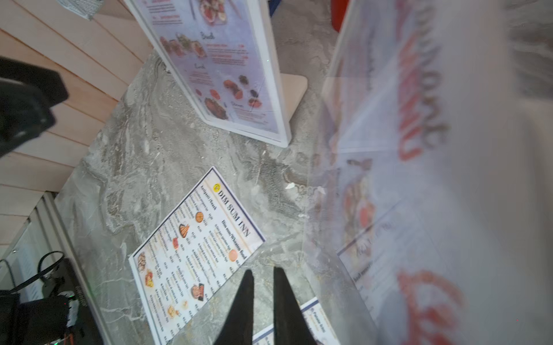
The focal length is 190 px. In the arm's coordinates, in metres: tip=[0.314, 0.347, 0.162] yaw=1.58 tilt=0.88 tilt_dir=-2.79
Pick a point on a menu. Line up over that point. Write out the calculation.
Menu: pixel (208, 236)
Going straight down, the gripper lands at: (314, 260)
Offset right in the picture ≈ -0.153 m
Offset up in the picture ≈ 0.025 m
Picture right, in the arm's axes = (cos(yaw), sin(yaw)) = (cos(1.58), sin(1.58)) = (-0.009, 1.000)
Picture up, in the arm's axes = (-sin(yaw), cos(yaw)) = (-1.000, -0.009)
Move = offset right × picture right + offset up × picture up = -0.153 × (-0.009, 1.000) + 0.025 × (-1.000, -0.009) = (-0.024, -0.153) m
Goal = tip + move = (0.314, 0.347) + (-0.024, -0.153) = (0.290, 0.194) m
Length of the move = √((-0.024)² + (-0.153)²) = 0.155 m
Lined up before moving (within 0.02 m)? 0.155 ≥ 0.02, so no
